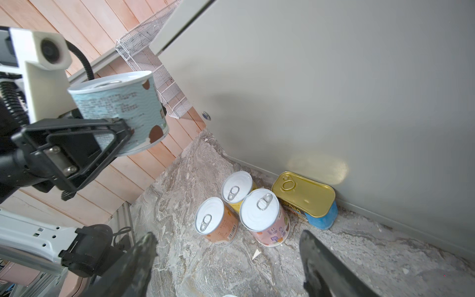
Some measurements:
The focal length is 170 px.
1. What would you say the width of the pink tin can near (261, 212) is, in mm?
The width of the pink tin can near (261, 212) is 64 millimeters.
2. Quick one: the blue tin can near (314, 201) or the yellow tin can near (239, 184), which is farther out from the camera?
Depth comparison of the yellow tin can near (239, 184) and the blue tin can near (314, 201): the farther is the yellow tin can.
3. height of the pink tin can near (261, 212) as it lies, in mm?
As it sits, the pink tin can near (261, 212) is 61 millimeters tall.
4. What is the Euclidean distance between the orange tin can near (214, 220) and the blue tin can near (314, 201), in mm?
The distance separating the orange tin can near (214, 220) and the blue tin can near (314, 201) is roughly 183 millimeters.
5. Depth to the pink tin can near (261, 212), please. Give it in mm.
The camera depth at the pink tin can near (261, 212) is 286 millimeters.
